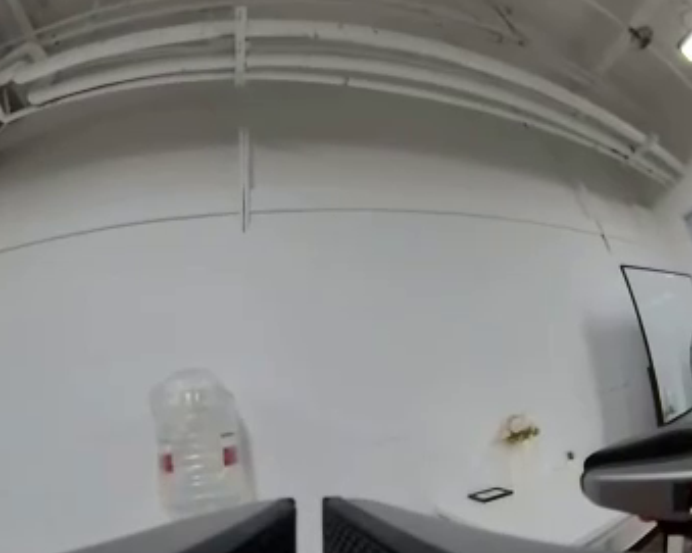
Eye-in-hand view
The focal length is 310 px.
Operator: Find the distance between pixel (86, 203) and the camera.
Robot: Somewhere near 129.9 centimeters.
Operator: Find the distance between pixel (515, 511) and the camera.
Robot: Somewhere near 78.6 centimeters.
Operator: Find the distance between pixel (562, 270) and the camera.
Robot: Somewhere near 173.8 centimeters.
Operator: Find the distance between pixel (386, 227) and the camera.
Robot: Somewhere near 154.7 centimeters.
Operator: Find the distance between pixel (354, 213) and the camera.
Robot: Somewhere near 154.6 centimeters.
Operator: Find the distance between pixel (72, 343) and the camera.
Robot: Somewhere near 95.9 centimeters.
